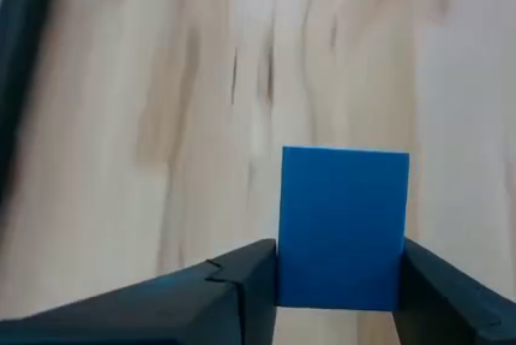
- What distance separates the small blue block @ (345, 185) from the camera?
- 0.098 metres
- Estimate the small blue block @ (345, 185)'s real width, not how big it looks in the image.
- 0.031 metres
